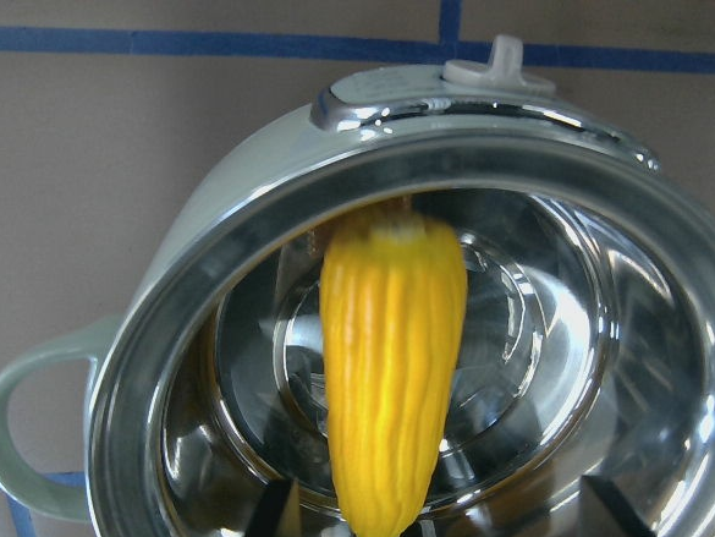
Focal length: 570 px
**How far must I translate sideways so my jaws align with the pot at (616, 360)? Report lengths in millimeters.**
Approximately 92 mm right.

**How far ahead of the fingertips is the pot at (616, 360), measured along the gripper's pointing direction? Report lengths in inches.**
Around 4.1 in forward.

